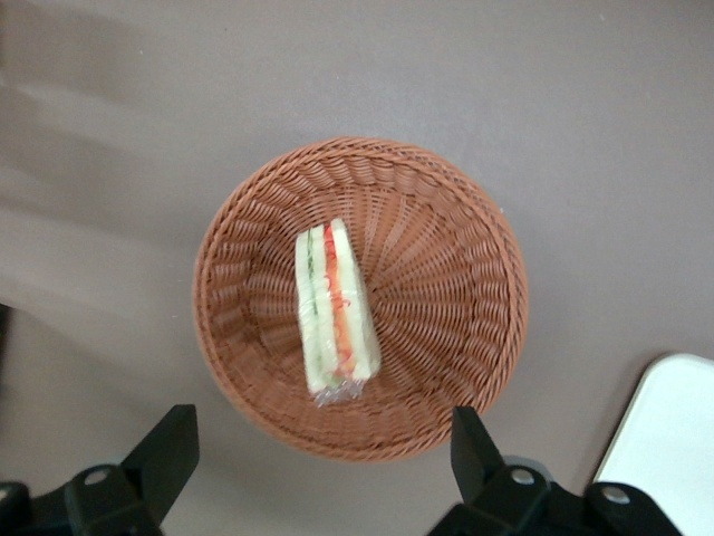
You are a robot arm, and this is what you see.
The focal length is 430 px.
In the comparison between the surface at (191, 75) and the surface at (383, 480), the closer to the camera is the surface at (191, 75).
Comparing the surface at (189, 463) and the surface at (251, 236), the smaller distance from the camera belongs to the surface at (189, 463).
Measured in 3D, the distance from the surface at (251, 236) to the surface at (191, 75) is 16cm.
The surface at (643, 51) lies at a distance from the surface at (571, 223) of about 16cm.
The z-distance from the camera to the surface at (643, 51) is 37cm.
Measured point to point, the surface at (189, 463) and the surface at (663, 261) are 44cm apart.
By my estimate, the surface at (663, 261) is 41cm from the camera.
